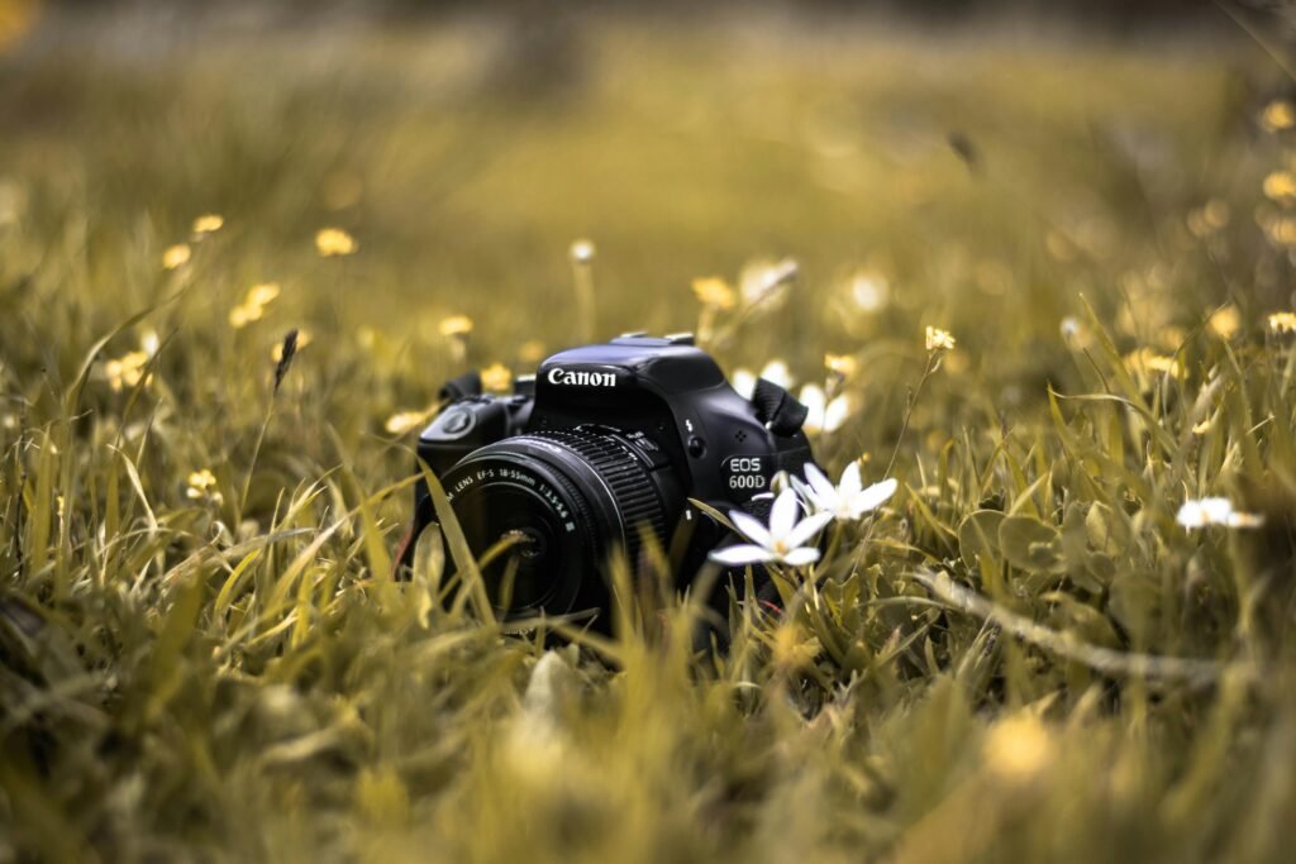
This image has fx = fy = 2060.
Query: Quick one: depth of the black dslr camera at <603, 466>?
(1) 340 mm
(2) 663 mm
Result: (2) 663 mm
Query: Quick one: depth of point <281, 706>?
(1) 1186 mm
(2) 550 mm
Result: (2) 550 mm
Query: Quick one: depth of the white flower at <775, 535>?
(1) 606 mm
(2) 1017 mm
Result: (1) 606 mm
Query: Quick one: depth of the camera lens?
(1) 652 mm
(2) 348 mm
Result: (1) 652 mm
